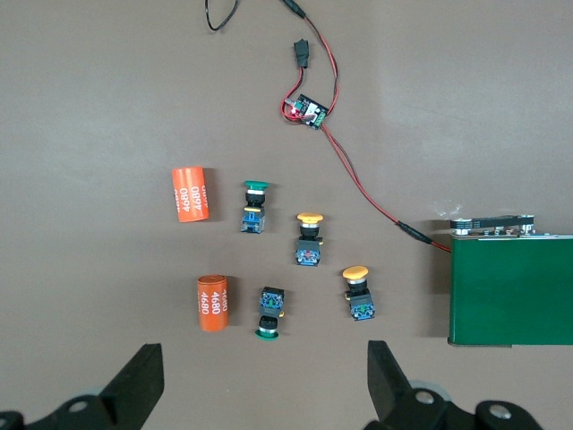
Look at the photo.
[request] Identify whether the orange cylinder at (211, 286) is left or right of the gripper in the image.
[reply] My answer: left.
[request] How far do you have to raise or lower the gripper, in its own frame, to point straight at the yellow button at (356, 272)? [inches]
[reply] For the arm to point straight at the yellow button at (356, 272), its up/down shift in the gripper's own frame is 2.0 inches down.
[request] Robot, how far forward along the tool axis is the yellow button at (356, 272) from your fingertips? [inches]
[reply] 14.2 inches ahead.
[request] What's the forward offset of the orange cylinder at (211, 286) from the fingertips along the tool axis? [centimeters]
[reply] Approx. 36.3 centimeters.
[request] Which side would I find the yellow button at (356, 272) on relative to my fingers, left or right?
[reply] right
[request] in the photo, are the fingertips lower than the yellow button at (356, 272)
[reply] Yes.
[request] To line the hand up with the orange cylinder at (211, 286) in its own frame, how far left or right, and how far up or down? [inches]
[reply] Move the gripper 4.3 inches left and 2.9 inches down.
